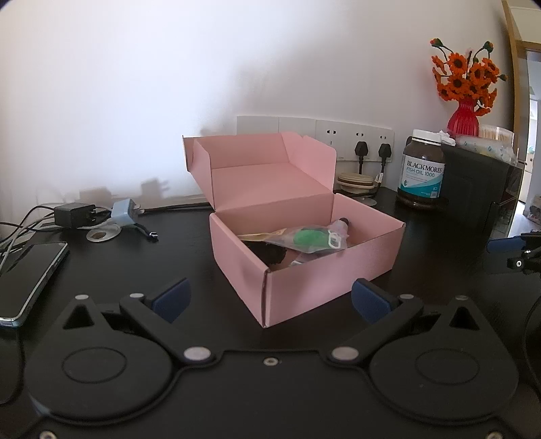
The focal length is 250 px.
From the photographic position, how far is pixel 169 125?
1.289 ft

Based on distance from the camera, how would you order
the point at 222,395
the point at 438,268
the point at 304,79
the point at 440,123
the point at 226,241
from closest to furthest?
1. the point at 222,395
2. the point at 226,241
3. the point at 438,268
4. the point at 304,79
5. the point at 440,123

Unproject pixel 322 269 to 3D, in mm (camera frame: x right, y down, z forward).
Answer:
(40, 38, 191)

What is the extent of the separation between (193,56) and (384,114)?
1.531 ft

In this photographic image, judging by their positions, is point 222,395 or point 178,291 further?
point 178,291

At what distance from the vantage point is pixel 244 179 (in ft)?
1.066

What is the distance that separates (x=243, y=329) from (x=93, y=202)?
379 millimetres

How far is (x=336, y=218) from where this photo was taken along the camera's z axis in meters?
0.332

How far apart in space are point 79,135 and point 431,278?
1.858 feet

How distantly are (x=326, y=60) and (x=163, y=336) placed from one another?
0.562 m

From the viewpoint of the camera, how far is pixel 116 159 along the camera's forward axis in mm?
375

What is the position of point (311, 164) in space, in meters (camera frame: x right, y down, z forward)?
(0.058, -0.081, 0.360)

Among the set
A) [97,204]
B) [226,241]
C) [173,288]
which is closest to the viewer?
[173,288]

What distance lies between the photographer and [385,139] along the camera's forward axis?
0.579 metres

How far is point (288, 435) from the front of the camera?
0.035 metres

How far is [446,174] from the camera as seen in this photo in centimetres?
47.1

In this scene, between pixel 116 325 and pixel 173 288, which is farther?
pixel 173 288

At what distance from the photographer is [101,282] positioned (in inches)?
8.50

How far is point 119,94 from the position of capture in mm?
334

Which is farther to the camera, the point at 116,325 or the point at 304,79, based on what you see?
the point at 304,79

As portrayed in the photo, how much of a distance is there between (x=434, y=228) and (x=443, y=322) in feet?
1.294

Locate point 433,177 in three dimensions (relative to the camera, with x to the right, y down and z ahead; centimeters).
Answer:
(32.3, -8.6, 42.5)

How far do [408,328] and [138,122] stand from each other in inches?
17.84
